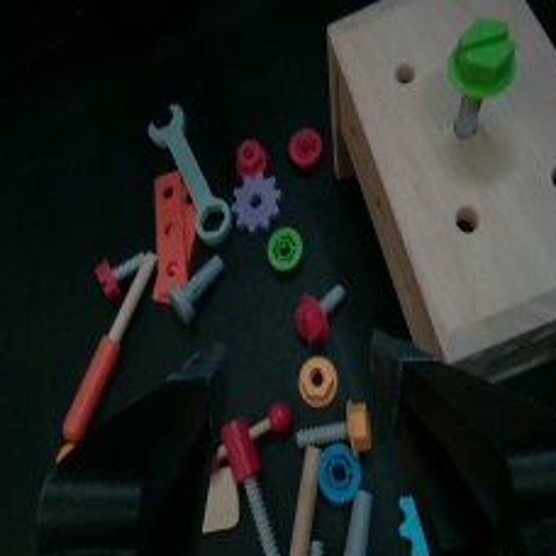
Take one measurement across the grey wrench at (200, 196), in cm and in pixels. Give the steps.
Physical size ≈ 12.5 cm
Opposite edges: (167, 126), (222, 240)
Size in the image = √((222 − 167)² + (240 − 126)²) = 127 px
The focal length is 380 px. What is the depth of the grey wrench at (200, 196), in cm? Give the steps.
Distance = focal length × physical size / size in the image = 380 × 12.5 / 127 = 37.4 cm
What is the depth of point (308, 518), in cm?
28.6
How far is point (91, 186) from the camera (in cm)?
41.8
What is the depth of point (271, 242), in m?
0.35
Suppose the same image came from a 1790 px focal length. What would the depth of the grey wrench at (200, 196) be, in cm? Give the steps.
Distance = focal length × physical size / size in the image = 1790 × 12.5 / 127 = 176.2 cm
